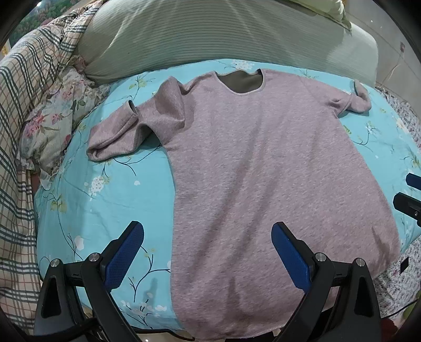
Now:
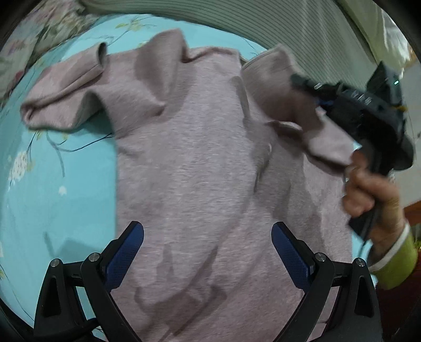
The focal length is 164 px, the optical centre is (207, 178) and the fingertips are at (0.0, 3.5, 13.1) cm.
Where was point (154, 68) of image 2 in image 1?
[169, 104]
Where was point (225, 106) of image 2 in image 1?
[219, 108]
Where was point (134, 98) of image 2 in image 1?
[166, 121]
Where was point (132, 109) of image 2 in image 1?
[167, 127]
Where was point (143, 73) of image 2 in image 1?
[164, 110]
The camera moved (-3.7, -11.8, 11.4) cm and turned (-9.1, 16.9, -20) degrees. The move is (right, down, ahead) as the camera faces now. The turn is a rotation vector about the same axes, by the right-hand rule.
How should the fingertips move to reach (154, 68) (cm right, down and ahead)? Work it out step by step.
Same point in image 1: (169, 104)
Lens distortion: too large to triangulate
Depth ≈ 20.1 cm
Right of the camera ≈ -8.1 cm
Down from the camera ≈ -17.0 cm
From the fingertips = (right, down, depth) − fingertips = (-8.1, -17.0, 20.1) − (0.0, 3.5, 13.1) = (-8.1, -20.5, 7.0) cm
Between the fingers? no
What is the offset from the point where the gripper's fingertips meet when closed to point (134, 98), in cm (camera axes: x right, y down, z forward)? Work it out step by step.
Same point in image 1: (166, 121)
Lens distortion: too large to triangulate
Depth ≈ 18.3 cm
Right of the camera ≈ -9.7 cm
Down from the camera ≈ -10.7 cm
From the fingertips = (right, down, depth) − fingertips = (-9.7, -10.7, 18.3) − (0.0, 3.5, 13.1) = (-9.7, -14.2, 5.2) cm
Between the fingers? no
